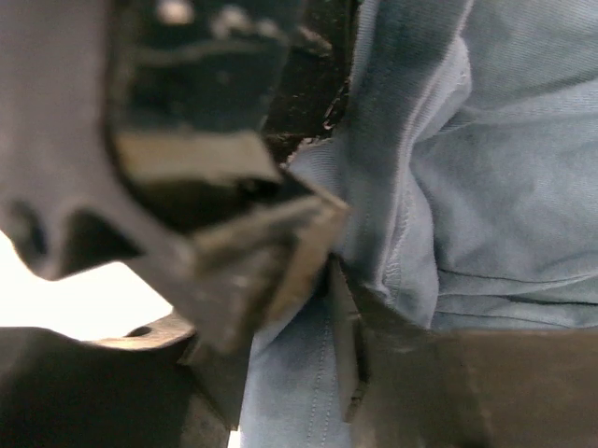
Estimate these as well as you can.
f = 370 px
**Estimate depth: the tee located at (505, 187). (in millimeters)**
It's roughly 129 mm from the lens.

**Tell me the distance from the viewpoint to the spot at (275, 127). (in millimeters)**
Around 81 mm.

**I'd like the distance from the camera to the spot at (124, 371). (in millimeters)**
Its depth is about 46 mm.

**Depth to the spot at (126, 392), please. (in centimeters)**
Its depth is about 4.9 cm.

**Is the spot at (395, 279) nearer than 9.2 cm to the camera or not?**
nope

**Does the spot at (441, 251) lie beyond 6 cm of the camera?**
yep

